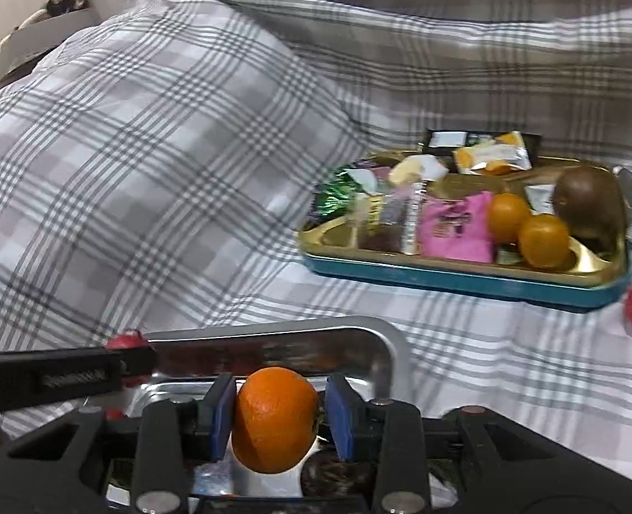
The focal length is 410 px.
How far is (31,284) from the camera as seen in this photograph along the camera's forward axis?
0.32 m

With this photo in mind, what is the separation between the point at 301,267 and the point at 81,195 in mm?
227

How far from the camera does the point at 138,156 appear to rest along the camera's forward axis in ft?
1.26

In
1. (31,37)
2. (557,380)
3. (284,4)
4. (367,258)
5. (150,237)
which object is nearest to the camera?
(557,380)

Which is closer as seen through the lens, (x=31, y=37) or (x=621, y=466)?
(x=621, y=466)

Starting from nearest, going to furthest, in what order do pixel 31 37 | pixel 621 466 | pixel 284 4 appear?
pixel 621 466
pixel 284 4
pixel 31 37

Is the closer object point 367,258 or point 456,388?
point 456,388

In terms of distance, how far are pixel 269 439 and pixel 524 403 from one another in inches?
6.92

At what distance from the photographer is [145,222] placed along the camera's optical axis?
1.238 ft

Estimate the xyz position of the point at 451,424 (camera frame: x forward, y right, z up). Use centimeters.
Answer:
(8.8, 3.2, -3.8)

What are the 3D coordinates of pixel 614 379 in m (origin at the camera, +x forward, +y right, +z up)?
(0.204, 0.188, -0.072)

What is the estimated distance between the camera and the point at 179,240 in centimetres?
39.5

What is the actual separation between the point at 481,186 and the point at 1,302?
1.496ft

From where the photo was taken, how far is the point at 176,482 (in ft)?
0.19

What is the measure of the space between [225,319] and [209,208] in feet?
0.37

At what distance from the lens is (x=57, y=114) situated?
0.37 metres

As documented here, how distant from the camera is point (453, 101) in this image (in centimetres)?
44.6

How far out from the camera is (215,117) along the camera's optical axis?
427 mm

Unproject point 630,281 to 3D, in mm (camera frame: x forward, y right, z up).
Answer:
(246, 236, -14)

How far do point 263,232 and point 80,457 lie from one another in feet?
1.25

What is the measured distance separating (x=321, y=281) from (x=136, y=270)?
17.7cm

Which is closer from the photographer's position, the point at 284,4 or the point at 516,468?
the point at 516,468

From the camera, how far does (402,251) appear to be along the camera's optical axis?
0.33 m
